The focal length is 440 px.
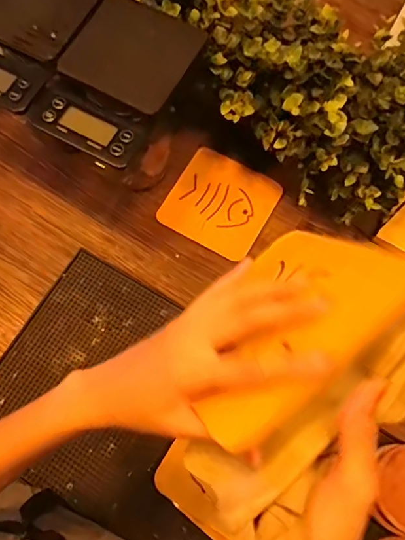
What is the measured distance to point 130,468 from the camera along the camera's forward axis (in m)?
0.528

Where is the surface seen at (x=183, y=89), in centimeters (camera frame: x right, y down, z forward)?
(-3.1, -25.6, 66.0)

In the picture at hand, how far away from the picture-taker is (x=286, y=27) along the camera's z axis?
0.560 metres

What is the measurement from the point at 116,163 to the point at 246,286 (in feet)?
0.828

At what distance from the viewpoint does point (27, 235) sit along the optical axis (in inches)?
25.08

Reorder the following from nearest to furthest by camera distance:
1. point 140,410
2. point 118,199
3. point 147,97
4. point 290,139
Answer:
point 140,410 < point 147,97 < point 290,139 < point 118,199

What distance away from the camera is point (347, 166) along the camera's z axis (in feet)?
1.781

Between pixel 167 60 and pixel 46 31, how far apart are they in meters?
0.144

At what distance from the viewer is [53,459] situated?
20.41 inches

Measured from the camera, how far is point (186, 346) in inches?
10.76

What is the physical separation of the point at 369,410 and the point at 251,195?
48.4cm

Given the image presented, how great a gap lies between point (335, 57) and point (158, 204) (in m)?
0.286

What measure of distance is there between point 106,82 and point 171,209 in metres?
0.215

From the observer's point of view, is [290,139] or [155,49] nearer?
[155,49]

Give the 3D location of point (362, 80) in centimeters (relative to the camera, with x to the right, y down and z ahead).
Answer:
(17.7, -21.2, 54.4)

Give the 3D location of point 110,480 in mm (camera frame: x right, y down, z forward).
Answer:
(-116, 262, 522)

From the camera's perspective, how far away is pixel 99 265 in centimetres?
61.6

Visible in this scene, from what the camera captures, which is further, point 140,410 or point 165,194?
point 165,194

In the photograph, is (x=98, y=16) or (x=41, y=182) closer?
(x=98, y=16)

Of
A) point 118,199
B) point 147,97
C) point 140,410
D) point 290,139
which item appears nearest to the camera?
point 140,410

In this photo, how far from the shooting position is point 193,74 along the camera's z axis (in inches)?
25.45

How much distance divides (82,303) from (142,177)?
0.205 metres

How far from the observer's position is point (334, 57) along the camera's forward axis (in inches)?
22.20
